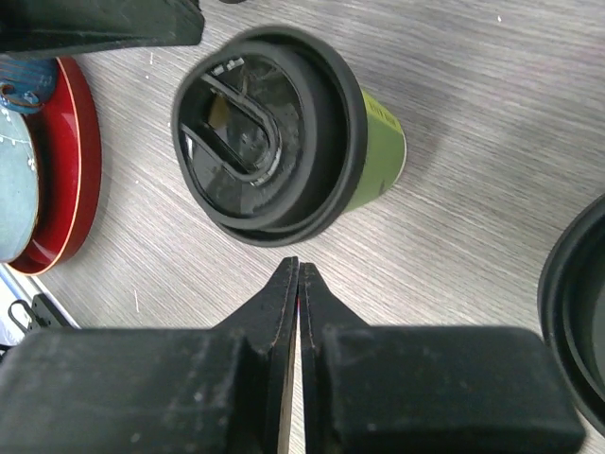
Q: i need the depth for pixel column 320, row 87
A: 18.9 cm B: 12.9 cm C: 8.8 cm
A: B: 12.9 cm
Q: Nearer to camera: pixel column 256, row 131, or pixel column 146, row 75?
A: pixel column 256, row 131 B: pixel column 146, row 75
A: A: pixel column 256, row 131
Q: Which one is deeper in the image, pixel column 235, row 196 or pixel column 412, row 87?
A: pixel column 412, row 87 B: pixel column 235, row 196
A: A: pixel column 412, row 87
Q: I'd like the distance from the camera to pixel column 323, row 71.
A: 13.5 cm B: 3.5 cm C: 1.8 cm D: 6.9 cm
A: A: 13.5 cm
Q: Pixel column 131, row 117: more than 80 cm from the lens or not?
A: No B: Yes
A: A: No
